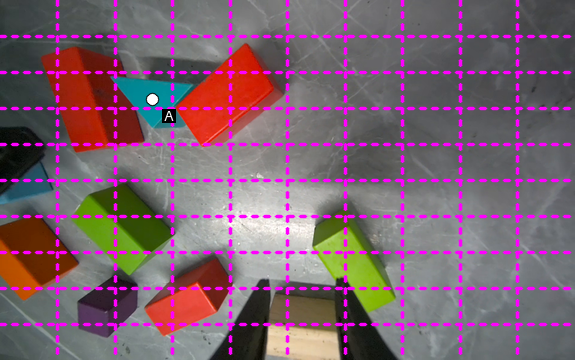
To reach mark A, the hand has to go left.
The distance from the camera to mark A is 0.13 metres.
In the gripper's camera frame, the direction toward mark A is up.
